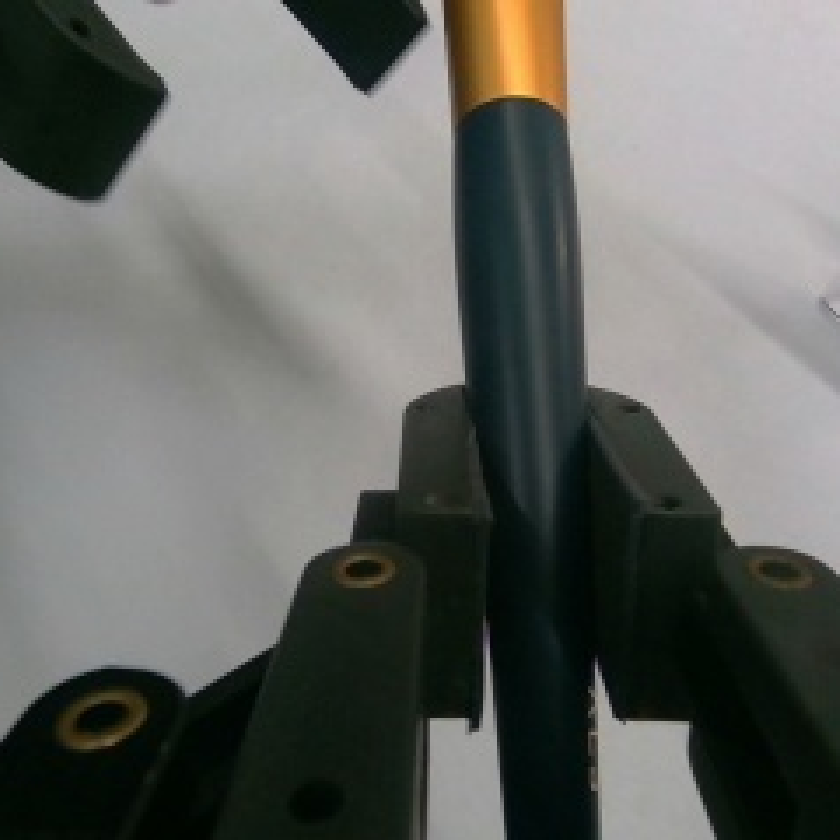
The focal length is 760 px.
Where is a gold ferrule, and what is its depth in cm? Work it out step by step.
Pixel: (491, 61)
Opposite edges: (452, 59), (564, 51)
Size in the image = √((564 − 452)² + (59 − 51)²) = 112 px
Real size ≈ 1.4 cm
Depth = focal length × real size ÷ size in the image = 760 × 1.4 ÷ 112 = 9.5 cm
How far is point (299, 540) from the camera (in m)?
0.21
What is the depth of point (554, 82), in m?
0.09
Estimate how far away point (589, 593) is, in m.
0.09
